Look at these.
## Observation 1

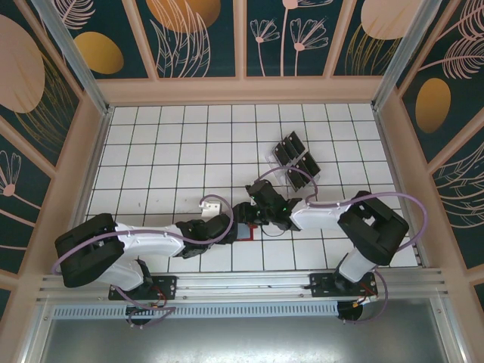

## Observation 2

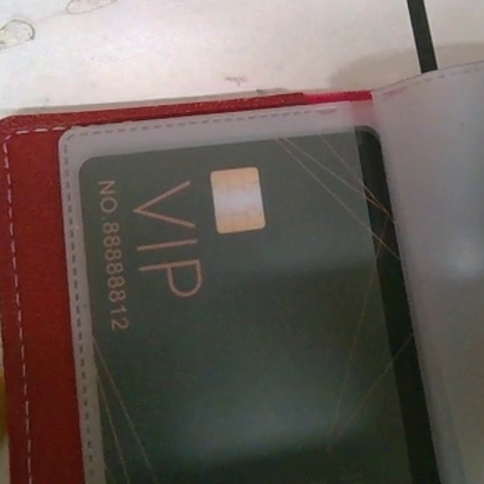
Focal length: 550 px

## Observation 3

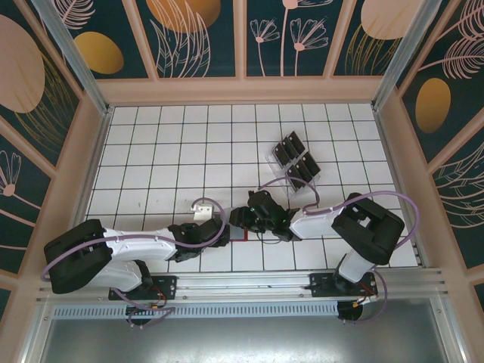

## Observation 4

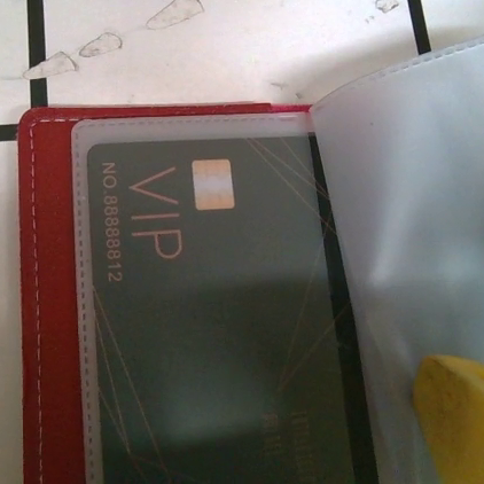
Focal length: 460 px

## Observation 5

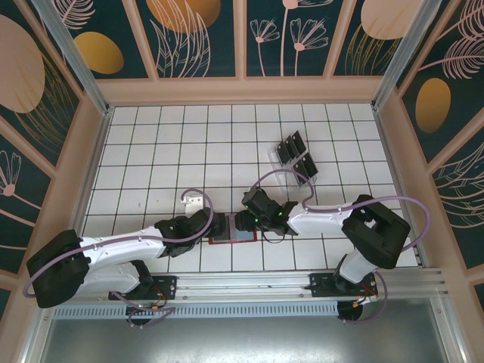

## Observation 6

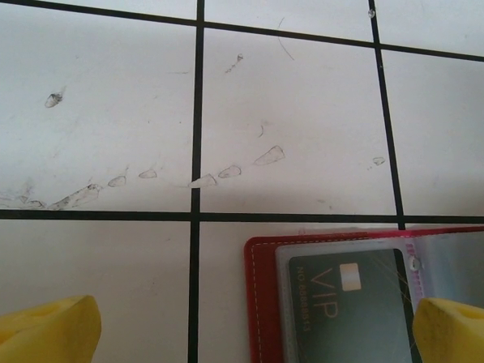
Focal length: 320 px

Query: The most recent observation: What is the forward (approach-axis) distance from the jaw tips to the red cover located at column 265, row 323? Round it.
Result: 0.02 m
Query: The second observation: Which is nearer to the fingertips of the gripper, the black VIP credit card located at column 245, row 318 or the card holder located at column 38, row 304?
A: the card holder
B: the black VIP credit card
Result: B
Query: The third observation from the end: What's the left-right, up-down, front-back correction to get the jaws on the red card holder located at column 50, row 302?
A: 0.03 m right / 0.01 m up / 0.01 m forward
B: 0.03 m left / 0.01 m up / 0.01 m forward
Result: B
